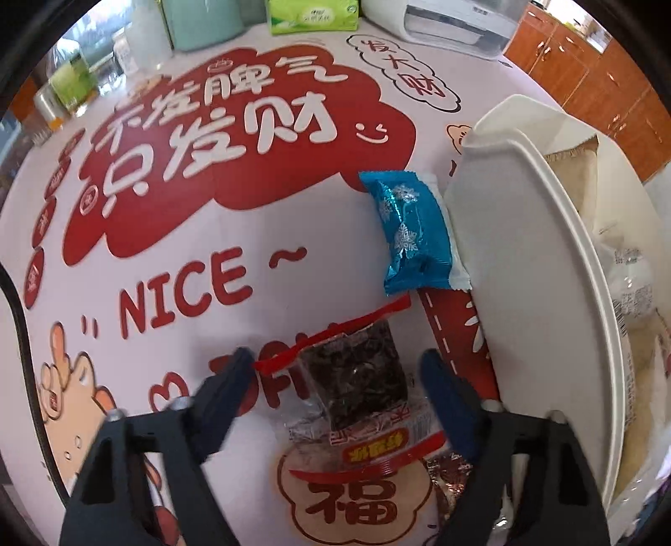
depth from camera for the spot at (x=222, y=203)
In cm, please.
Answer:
14 cm.
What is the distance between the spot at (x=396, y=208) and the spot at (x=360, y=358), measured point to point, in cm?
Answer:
8 cm.
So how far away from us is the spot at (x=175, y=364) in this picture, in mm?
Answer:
116 mm.
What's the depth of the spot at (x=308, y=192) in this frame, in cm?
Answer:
15 cm.
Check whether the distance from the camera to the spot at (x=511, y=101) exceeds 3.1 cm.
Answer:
Yes.
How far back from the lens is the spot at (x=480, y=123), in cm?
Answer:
9 cm.
